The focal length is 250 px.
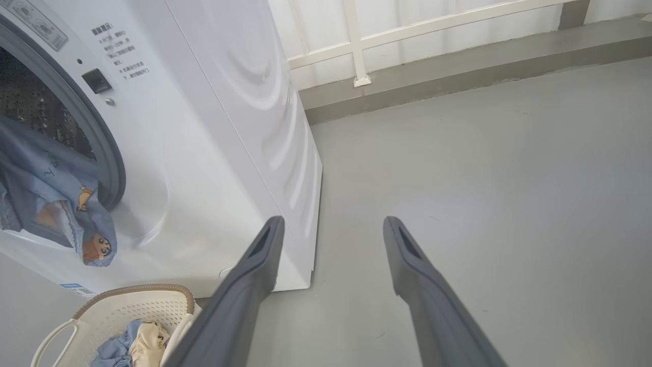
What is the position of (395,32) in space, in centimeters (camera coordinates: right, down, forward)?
(24.9, -53.5, 89.8)

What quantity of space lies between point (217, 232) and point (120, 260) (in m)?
0.226

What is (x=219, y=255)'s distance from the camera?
1.343 feet

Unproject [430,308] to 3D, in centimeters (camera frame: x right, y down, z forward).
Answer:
(2.7, 3.3, 6.4)

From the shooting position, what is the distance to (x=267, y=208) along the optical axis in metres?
0.363

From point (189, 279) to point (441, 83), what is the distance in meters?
0.954

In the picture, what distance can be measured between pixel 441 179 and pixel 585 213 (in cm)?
26.6

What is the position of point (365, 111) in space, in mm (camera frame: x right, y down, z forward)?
(152, -269, 966)

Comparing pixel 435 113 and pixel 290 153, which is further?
pixel 435 113

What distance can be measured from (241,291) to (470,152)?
71.9 centimetres

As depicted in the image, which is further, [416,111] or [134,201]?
[416,111]

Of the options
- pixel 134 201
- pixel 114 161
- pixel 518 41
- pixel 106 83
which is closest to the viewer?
pixel 106 83

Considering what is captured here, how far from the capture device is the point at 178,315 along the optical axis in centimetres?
48.4

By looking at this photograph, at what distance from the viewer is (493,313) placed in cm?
37.8

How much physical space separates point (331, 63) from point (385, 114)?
31.2 centimetres

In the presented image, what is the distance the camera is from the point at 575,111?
654 millimetres

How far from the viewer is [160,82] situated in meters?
0.224

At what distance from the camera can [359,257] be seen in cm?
52.0

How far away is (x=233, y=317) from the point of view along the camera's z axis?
0.061 m

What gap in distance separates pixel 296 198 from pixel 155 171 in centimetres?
24.4

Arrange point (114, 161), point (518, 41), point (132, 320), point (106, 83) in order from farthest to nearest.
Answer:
1. point (518, 41)
2. point (132, 320)
3. point (114, 161)
4. point (106, 83)

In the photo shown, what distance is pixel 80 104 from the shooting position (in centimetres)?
25.9

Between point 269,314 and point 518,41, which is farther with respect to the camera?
point 518,41
